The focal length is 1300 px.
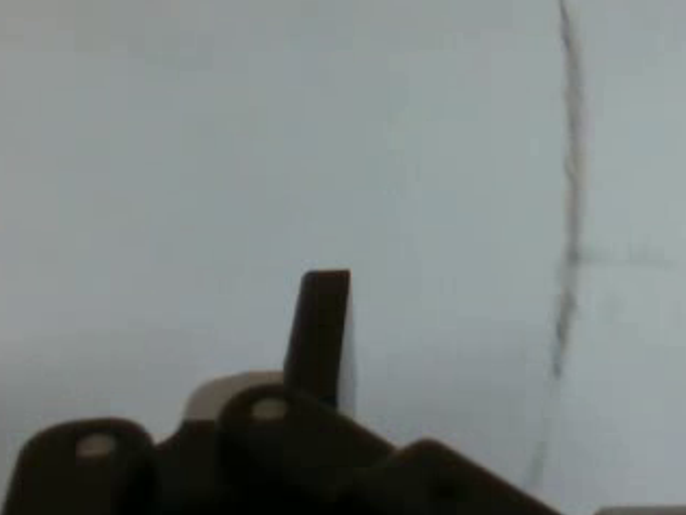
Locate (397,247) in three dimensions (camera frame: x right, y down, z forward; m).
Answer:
(0.013, -0.002, 0.322)

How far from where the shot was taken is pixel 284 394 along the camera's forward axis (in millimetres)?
141

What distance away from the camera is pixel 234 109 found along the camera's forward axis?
32.7cm

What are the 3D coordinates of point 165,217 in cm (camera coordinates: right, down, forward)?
(-4.3, -1.0, 32.4)

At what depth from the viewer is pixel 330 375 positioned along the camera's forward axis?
0.494ft

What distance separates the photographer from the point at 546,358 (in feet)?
1.044

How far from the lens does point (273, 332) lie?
32.0 centimetres

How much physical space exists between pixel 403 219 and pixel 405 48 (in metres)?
0.044

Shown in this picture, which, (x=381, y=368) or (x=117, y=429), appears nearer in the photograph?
(x=117, y=429)

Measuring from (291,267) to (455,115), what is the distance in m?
0.056

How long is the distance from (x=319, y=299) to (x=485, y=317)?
0.503 ft

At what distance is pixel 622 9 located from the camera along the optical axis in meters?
0.328

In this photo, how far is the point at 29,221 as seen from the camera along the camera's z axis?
32.5 centimetres

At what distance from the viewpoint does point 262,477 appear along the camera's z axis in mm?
129

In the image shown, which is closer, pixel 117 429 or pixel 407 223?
pixel 117 429

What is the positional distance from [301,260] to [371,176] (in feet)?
0.088

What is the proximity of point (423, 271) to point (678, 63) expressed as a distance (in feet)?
0.276

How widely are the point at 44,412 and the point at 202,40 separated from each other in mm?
98

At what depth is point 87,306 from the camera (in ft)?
1.055

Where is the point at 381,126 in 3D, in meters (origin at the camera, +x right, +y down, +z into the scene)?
(0.010, -0.033, 0.326)
